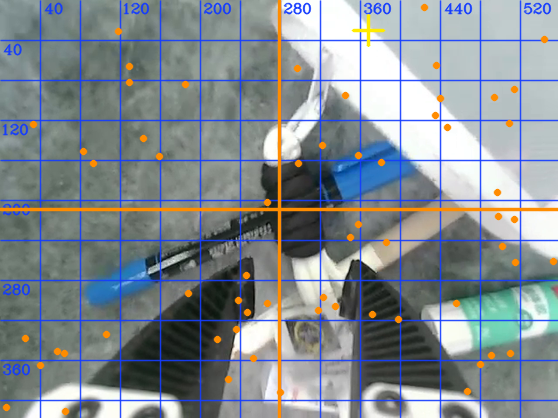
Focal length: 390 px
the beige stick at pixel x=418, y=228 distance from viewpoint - 0.151 meters.
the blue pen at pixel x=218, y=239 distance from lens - 0.147 meters.
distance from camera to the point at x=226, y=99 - 0.142 meters.
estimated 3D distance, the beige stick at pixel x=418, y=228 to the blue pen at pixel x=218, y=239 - 0.076 meters.
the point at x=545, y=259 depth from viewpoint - 0.163 meters.
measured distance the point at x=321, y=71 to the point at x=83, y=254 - 0.112 meters.
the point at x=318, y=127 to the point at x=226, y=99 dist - 0.035 meters.
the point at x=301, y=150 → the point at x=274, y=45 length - 0.039 meters.
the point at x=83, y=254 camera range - 0.151 meters.
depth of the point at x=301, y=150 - 0.136 meters.
